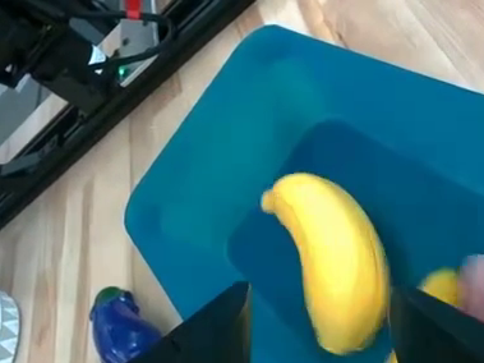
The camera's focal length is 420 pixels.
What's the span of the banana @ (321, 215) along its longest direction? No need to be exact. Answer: 3 inches, roughly.
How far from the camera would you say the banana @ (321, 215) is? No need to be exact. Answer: The camera is 7 inches from the banana @ (321, 215).
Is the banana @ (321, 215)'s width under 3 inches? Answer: Yes.
